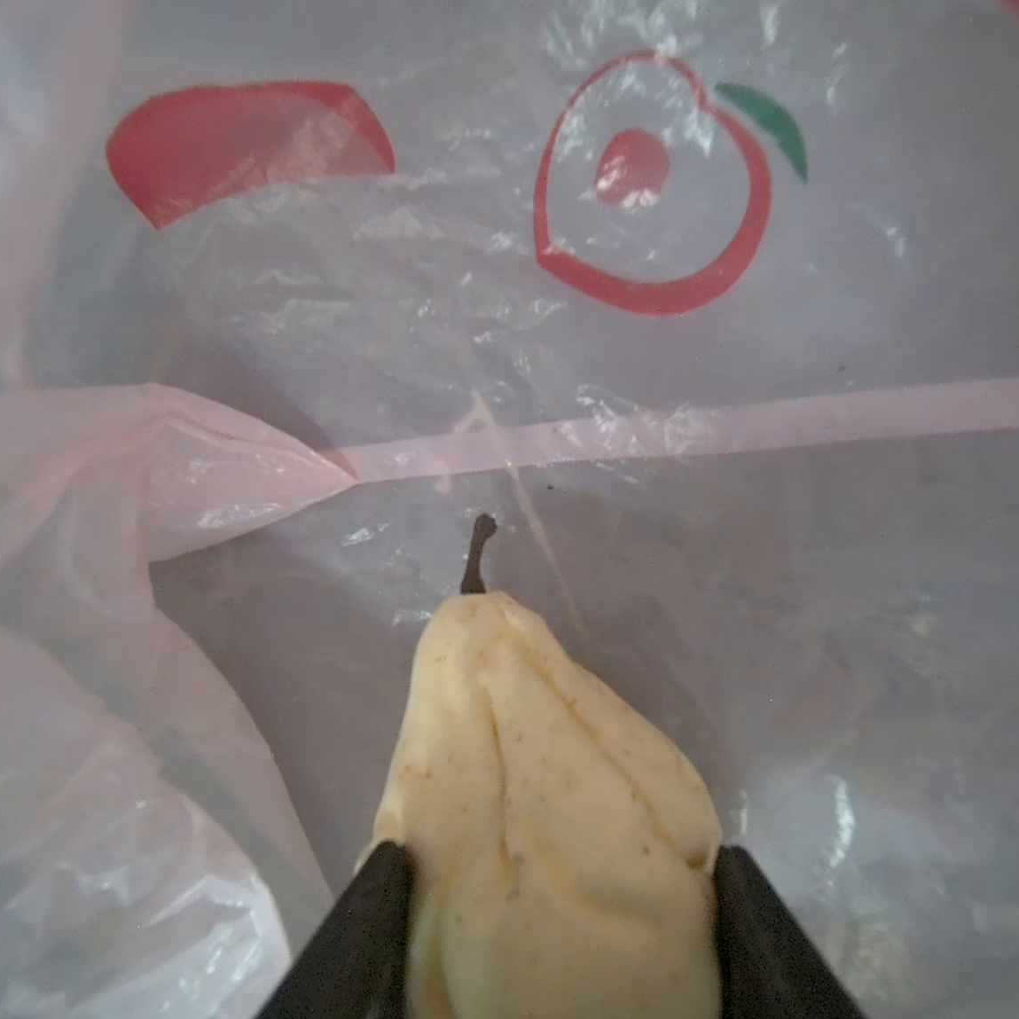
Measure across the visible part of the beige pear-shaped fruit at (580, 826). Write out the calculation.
Physical span ~ 5.1 cm
Endpoints: (374, 826), (718, 826)
Span in pixels = 718 - 374 = 344 px
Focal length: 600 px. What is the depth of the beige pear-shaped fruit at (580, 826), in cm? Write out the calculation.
Distance from the camera = focal length * physical span / span in pixels = 600 * 5.1 / 344 = 8.9 cm
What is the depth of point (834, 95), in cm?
12.9
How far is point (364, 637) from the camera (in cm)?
14.8
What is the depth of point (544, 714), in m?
0.090
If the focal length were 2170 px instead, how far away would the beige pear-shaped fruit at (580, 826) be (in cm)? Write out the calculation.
Distance from the camera = focal length * physical span / span in pixels = 2170 * 5.1 / 344 = 32.2 cm
